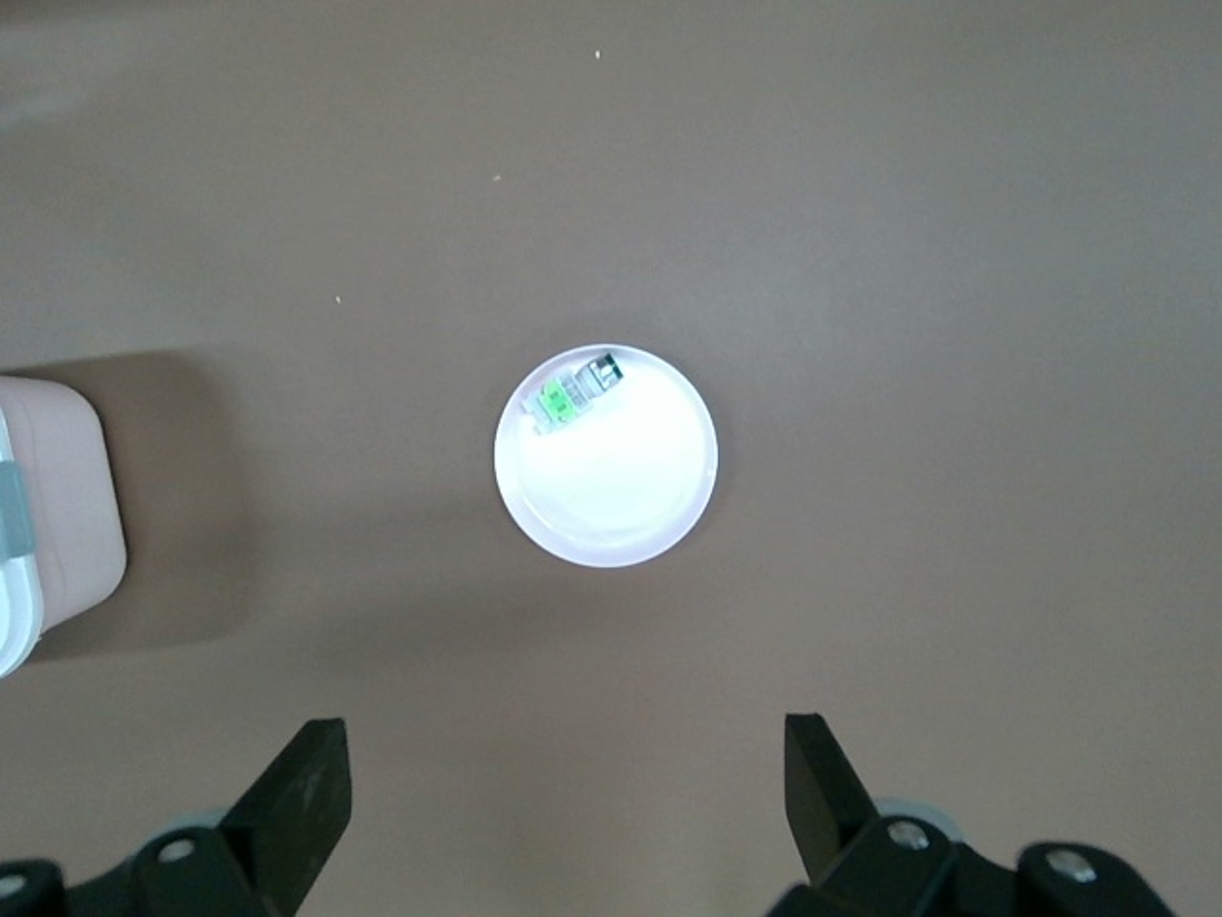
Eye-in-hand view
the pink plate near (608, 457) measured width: 18.6 centimetres
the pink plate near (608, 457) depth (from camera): 62.3 centimetres
